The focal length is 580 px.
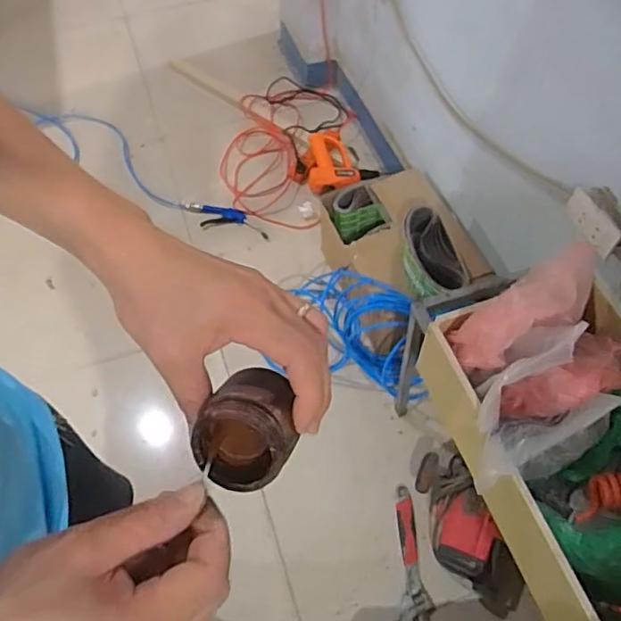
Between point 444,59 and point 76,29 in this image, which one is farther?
point 76,29

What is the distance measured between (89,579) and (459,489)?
1080mm

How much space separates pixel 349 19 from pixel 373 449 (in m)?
1.218

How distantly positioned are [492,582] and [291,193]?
118.6cm

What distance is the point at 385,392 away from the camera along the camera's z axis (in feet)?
4.642

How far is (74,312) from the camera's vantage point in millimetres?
1597

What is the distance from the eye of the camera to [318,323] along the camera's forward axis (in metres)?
0.363

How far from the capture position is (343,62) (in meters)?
1.806

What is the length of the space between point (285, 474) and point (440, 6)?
3.786 feet

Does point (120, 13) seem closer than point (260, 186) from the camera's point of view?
No

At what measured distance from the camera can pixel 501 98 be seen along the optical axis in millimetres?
1262

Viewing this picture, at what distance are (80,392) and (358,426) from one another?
71.7 centimetres

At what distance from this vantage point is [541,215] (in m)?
1.236

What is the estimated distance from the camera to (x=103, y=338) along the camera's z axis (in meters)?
1.565

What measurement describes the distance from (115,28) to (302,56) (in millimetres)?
822

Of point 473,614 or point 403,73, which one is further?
point 403,73

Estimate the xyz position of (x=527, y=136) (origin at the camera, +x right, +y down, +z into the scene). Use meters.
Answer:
(0.461, -0.368, 1.224)

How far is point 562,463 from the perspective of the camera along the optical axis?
753 millimetres

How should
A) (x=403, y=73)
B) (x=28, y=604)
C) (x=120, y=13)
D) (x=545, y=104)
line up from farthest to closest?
(x=120, y=13) → (x=403, y=73) → (x=545, y=104) → (x=28, y=604)

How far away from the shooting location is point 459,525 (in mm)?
1187

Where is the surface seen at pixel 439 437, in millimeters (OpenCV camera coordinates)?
(303, 299, 1357)

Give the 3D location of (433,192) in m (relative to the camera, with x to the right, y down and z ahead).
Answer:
(0.321, -0.309, 1.508)

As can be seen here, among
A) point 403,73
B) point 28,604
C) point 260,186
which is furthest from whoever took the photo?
point 260,186
